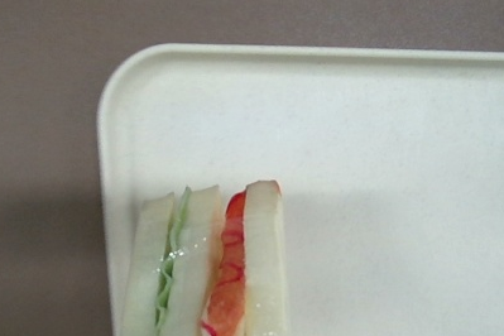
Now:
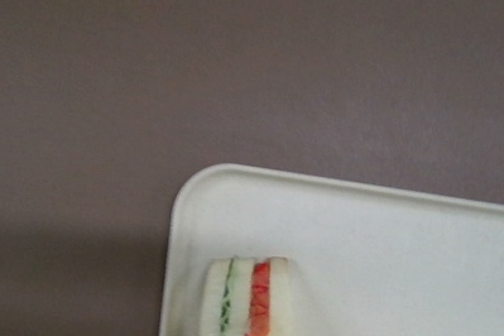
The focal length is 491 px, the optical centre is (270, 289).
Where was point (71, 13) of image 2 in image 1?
out of view
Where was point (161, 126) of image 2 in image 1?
[62, 5]
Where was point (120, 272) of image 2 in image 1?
[48, 216]
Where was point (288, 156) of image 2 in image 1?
[245, 23]
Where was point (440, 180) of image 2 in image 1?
[457, 30]
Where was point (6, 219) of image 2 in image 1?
out of view
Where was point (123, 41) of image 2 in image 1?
out of view
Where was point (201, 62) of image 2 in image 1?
out of view
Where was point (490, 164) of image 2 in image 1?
out of view
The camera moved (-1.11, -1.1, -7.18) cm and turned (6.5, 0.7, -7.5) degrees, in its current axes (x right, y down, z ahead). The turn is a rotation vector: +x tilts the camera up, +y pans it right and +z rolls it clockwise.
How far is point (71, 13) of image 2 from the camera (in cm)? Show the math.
In image 1: out of view, so can't triangulate
Depth by eye ≈ 28.1 cm
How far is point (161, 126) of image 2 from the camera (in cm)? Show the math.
In image 1: (62, 5)
Lens distortion: small
Without the rotation = (62, 5) rotated by (-6.5, -0.7, 7.5) degrees = (101, 51)
Parallax in y = 51 - 126 = -75 px
Pixels from centre = 51 - 289 = -238 px
Depth = (focal length * move down - pixels from centre * move ahead) / parallax = (491 * (-1.1) - (-238) * (-7.18)) / (-75) = (-540.1 - 1708.84) / (-75) = -2248.94 / (-75) = 30.0 cm
